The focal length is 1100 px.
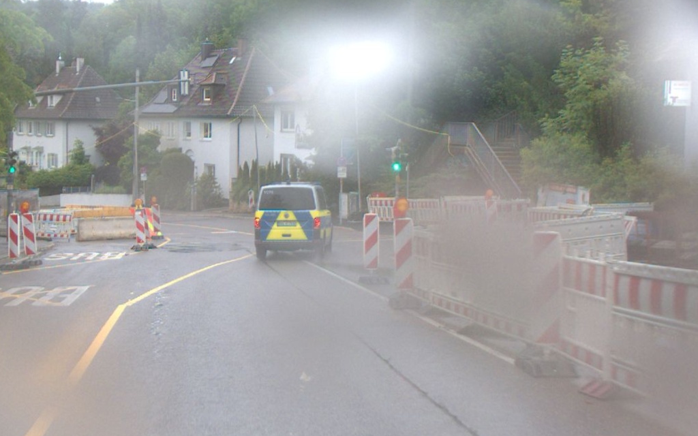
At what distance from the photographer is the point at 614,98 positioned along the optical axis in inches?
1288

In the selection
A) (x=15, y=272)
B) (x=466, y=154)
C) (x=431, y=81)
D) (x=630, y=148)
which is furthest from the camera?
(x=431, y=81)

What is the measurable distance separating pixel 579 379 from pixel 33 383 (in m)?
4.93

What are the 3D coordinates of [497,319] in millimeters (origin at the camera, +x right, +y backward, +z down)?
(1718, -13107, 1126)

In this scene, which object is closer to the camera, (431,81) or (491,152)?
(491,152)

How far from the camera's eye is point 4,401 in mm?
8512

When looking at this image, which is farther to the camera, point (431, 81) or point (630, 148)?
point (431, 81)

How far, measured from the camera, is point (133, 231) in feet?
142

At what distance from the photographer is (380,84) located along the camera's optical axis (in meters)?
51.2

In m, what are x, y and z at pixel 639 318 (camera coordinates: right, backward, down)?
(2.31, -9.07, 0.76)

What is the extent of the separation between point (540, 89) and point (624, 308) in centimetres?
3868

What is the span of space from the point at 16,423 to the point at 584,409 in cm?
427

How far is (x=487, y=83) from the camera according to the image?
50606mm

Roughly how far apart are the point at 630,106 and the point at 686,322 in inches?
997

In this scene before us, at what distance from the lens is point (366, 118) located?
2137 inches

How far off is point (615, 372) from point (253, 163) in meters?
57.8

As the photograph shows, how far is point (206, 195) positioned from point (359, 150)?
25.5 metres

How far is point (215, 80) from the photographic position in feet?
260

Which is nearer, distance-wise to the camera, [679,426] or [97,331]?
[679,426]

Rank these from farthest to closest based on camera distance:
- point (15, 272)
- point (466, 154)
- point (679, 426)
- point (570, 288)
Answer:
point (466, 154) → point (15, 272) → point (570, 288) → point (679, 426)

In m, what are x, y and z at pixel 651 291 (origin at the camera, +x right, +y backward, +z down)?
(2.33, -8.77, 0.54)

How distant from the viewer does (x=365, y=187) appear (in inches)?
2096

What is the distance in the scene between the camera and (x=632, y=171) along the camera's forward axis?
31.3 metres
